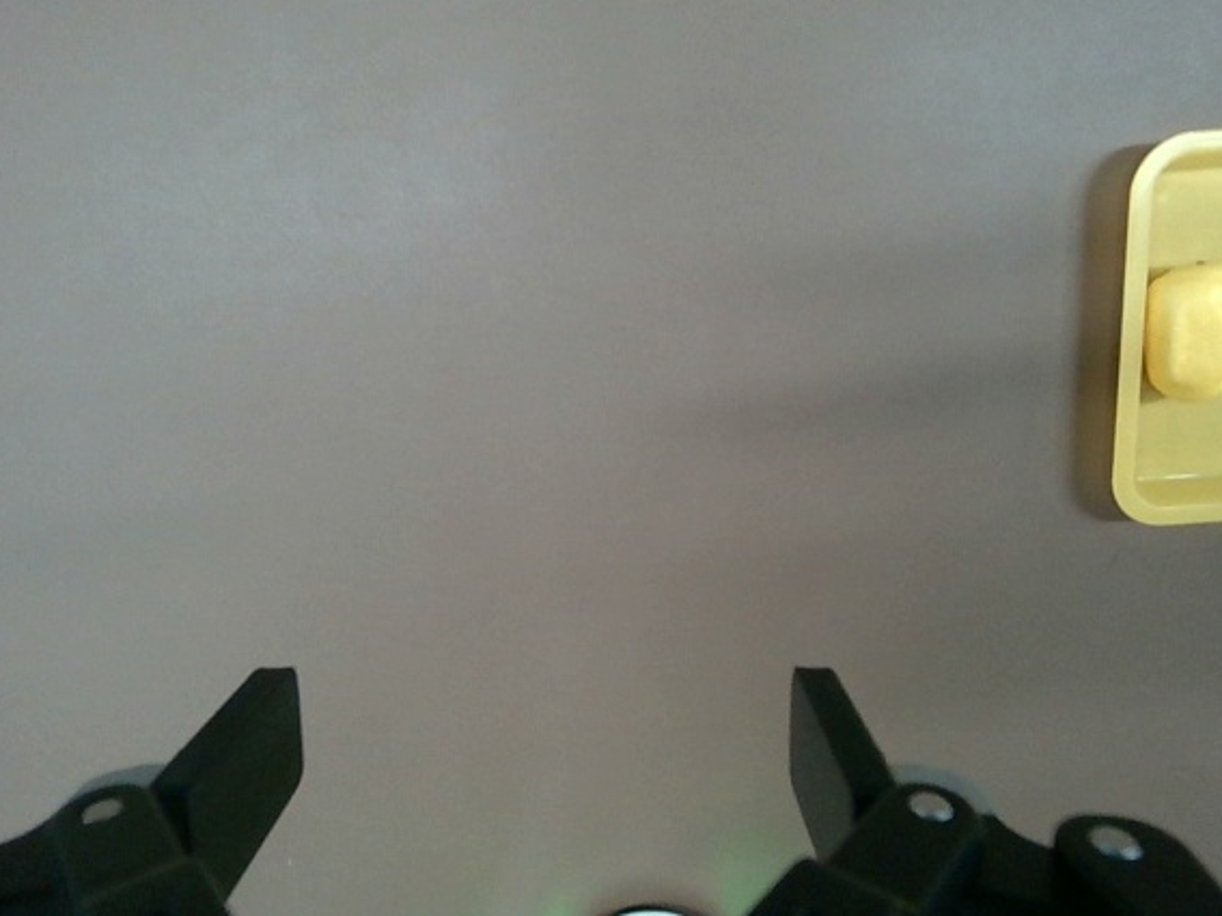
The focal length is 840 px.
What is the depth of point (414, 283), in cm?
57.6
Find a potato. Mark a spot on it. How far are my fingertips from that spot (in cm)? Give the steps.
Where the fingertips would meet: pixel (546, 723), depth ≈ 16.4 cm
Potato: pixel (1197, 328), depth ≈ 53.4 cm
Ahead = object depth − fingertip depth = 53.4 − 16.4 = 37.0 cm
Right of the fingertips ≈ 39.6 cm
Down from the fingertips ≈ -11.3 cm
Straight-line distance = √(ahead² + right² + down²) = √(37.0² + 39.6² + (-11.3)²) = 55.4 cm
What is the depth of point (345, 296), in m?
0.580
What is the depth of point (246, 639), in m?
0.637
